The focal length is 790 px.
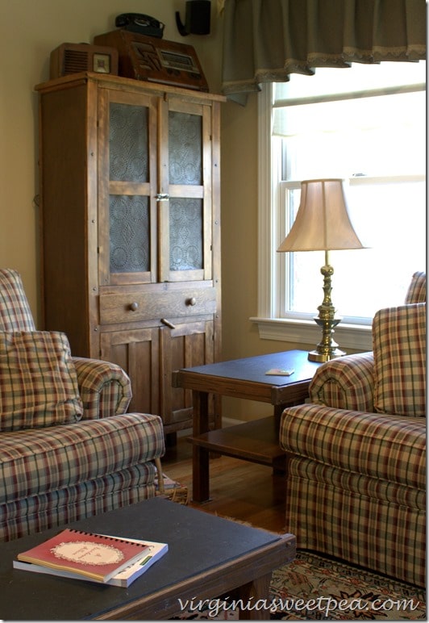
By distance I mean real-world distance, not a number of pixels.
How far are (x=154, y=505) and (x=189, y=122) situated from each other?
93.4 inches

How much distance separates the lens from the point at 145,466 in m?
2.82

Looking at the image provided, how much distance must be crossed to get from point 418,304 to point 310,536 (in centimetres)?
92

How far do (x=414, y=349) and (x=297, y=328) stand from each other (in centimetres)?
145

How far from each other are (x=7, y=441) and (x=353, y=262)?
85.0 inches

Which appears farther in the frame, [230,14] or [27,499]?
[230,14]

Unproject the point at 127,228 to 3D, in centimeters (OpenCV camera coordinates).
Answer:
(-41, -39, 370)

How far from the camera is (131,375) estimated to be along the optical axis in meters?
3.75

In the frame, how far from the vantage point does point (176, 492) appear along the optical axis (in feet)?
10.6

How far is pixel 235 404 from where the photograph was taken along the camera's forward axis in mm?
4586

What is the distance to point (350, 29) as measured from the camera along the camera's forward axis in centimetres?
363

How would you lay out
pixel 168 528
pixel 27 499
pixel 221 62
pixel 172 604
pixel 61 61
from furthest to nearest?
pixel 221 62 → pixel 61 61 → pixel 27 499 → pixel 168 528 → pixel 172 604

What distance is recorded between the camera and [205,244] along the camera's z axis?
13.3ft

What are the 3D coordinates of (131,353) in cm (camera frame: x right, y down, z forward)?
(-39, 20, 375)

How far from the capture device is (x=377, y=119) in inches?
151

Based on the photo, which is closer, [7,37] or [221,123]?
[7,37]

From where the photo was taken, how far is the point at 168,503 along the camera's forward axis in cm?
212

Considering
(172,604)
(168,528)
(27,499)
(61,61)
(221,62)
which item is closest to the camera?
(172,604)

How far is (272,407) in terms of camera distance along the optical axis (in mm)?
4402

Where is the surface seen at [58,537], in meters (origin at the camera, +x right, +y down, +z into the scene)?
(-0.37, 0.53, 1.85)

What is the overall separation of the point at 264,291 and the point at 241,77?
1162 millimetres

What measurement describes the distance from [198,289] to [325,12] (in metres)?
1.48

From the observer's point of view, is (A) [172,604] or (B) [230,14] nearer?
(A) [172,604]
